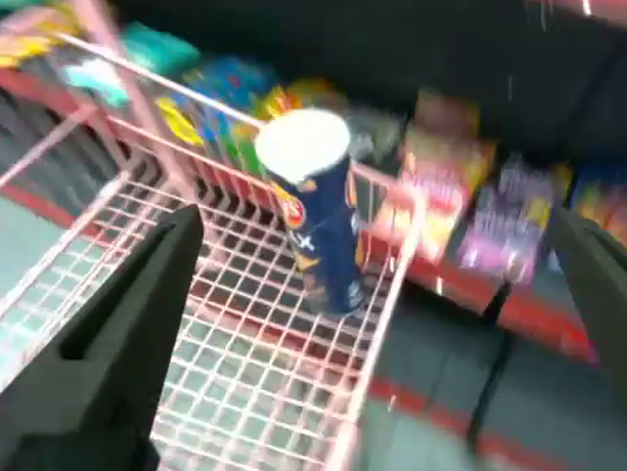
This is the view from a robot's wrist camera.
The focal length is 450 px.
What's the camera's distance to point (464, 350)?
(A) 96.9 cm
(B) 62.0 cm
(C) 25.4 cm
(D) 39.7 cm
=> A
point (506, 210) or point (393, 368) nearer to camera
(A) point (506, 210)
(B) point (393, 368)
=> A
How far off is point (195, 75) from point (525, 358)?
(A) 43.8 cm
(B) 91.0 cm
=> B
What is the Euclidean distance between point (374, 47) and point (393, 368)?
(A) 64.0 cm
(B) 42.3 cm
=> A
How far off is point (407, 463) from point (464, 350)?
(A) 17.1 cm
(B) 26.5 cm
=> B
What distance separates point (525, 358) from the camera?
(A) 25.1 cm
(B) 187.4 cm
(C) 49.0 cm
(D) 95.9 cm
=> D
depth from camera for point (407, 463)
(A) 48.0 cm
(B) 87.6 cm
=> B
